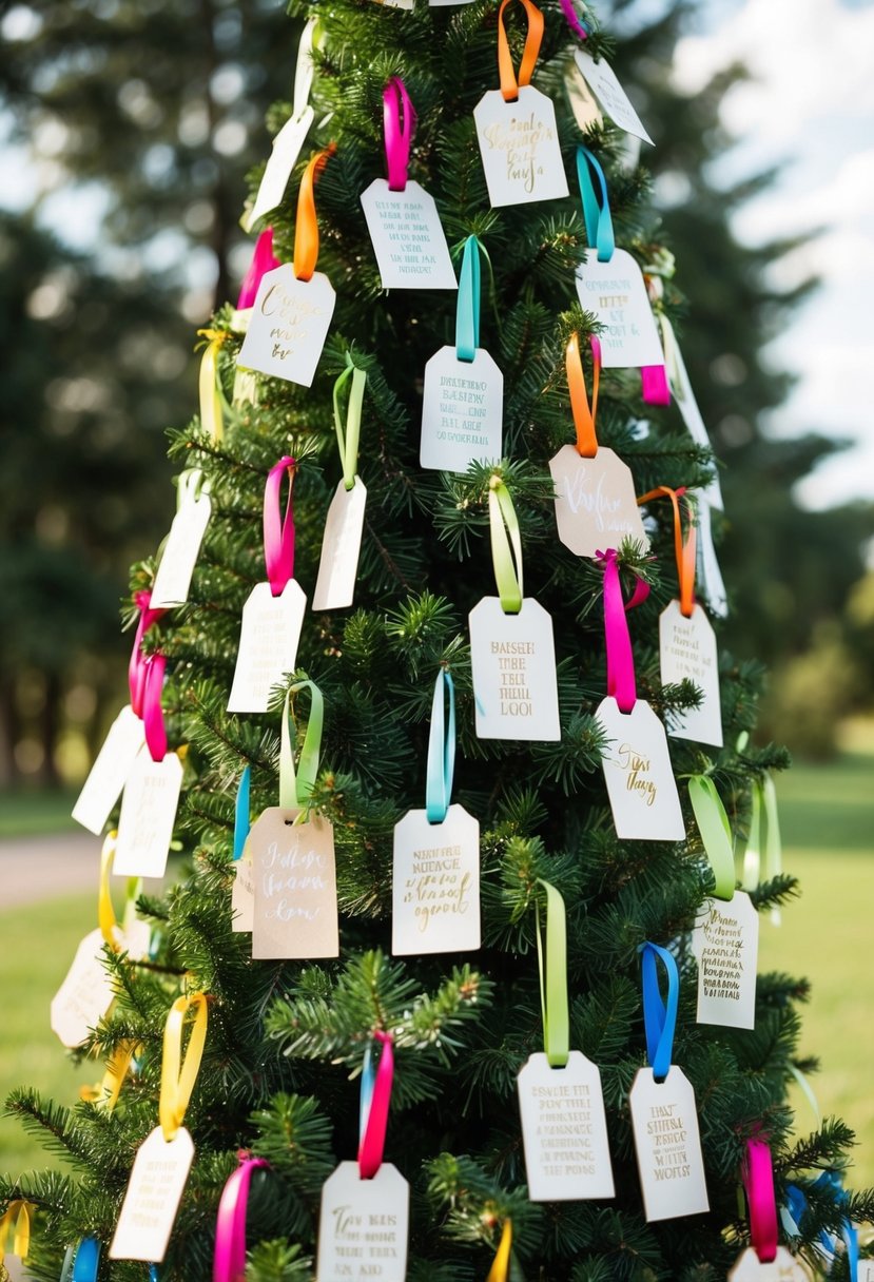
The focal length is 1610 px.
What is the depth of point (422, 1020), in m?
0.86
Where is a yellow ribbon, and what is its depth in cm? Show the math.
Location: (179, 1066)
Opposite edges: (168, 1143), (192, 992)
Span in pixels = √((192 - 168)² + (1143 - 992)²) = 153 px
True span ≈ 8.8 cm
Depth = focal length · true span / span in pixels = 1610 · 8.8 / 153 = 92.6 cm
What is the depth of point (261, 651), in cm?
99.8
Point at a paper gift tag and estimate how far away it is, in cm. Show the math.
Location: (667, 1145)
Opposite edges: (649, 1068), (677, 1218)
Span in pixels = √((677 - 649)² + (1218 - 1068)²) = 153 px
True span ≈ 8.7 cm
Depth = focal length · true span / span in pixels = 1610 · 8.7 / 153 = 91.5 cm
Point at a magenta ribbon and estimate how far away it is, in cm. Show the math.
Location: (619, 633)
Opposite edges: (614, 547), (624, 712)
Span in pixels = √((624 - 614)² + (712 - 547)²) = 165 px
True span ≈ 10.2 cm
Depth = focal length · true span / span in pixels = 1610 · 10.2 / 165 = 99.5 cm
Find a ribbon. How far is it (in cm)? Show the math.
Location: (554, 978)
Opposite edges: (547, 882), (557, 1067)
Span in pixels = √((557 - 547)² + (1067 - 882)²) = 185 px
True span ≈ 10.3 cm
Depth = focal length · true span / span in pixels = 1610 · 10.3 / 185 = 89.6 cm
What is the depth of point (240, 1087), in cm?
96.6
